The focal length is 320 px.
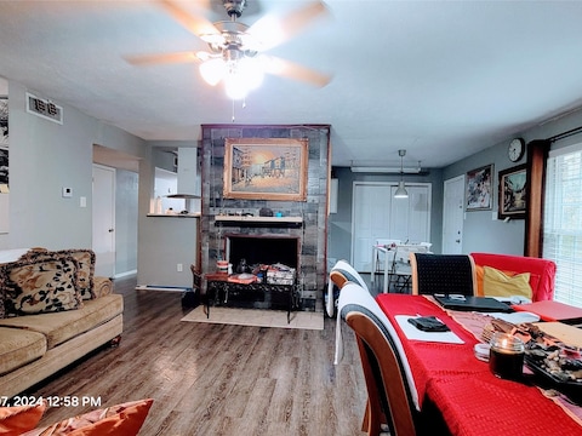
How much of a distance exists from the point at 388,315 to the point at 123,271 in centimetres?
562

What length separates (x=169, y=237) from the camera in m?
4.88

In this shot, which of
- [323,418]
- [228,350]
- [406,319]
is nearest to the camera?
[406,319]

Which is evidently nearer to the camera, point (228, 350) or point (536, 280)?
point (536, 280)

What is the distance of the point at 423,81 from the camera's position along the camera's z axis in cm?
256

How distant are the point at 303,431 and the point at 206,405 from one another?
0.64 m

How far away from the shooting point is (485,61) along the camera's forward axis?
2196 mm

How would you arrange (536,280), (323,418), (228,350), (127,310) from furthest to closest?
(127,310) → (228,350) → (536,280) → (323,418)

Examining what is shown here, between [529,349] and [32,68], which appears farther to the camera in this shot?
[32,68]

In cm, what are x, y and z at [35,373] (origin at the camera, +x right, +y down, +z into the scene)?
(-161, 98, 201)

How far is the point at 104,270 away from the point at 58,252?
125 inches

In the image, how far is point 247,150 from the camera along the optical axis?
4051 mm

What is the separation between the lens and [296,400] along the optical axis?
208 centimetres

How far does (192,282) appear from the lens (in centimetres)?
487

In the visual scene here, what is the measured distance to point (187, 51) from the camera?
219 centimetres

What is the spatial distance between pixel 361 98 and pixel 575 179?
2.22 metres

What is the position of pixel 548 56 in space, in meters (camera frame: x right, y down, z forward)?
(1.69, -1.06, 2.09)

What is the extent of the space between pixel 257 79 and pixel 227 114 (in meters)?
1.66

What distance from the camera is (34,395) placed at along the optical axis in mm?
2050

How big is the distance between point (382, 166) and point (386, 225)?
1277mm

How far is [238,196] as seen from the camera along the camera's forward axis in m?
4.08

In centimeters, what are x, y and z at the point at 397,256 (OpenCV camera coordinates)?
(185, 67, 557)

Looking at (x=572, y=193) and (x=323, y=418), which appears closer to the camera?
(x=323, y=418)
